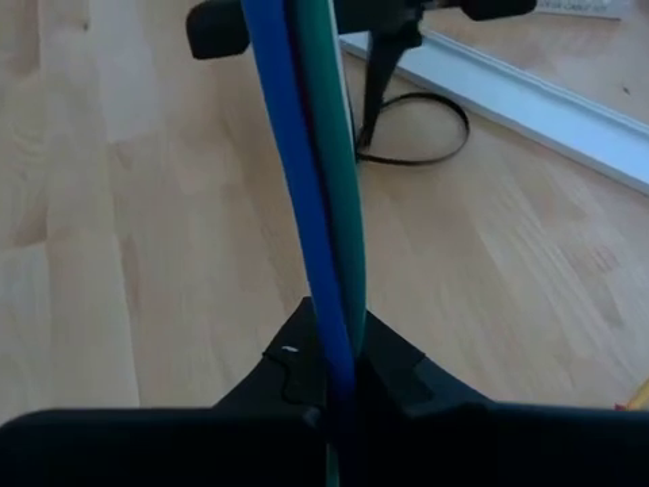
In terms of depth, which comes first from the camera: point (594, 107) or point (165, 199)?
[a] point (594, 107)
[b] point (165, 199)
[b]
In terms of depth, which comes first from the camera: point (431, 303) or point (595, 133)?
[a] point (595, 133)
[b] point (431, 303)
[b]
In terms of depth, which comes first from the camera: point (482, 237) or point (404, 89)?
[a] point (404, 89)
[b] point (482, 237)
[b]
How far would I have to move to get from point (15, 344) to point (595, 133) in a straight line?
[a] 58.1 centimetres
[b] 40.5 centimetres
[b]
Camera-to-point (15, 344) range?
[a] 14.4 centimetres
[b] 22.5 centimetres
[c] 54.7 centimetres
[d] 35.1 centimetres
[b]
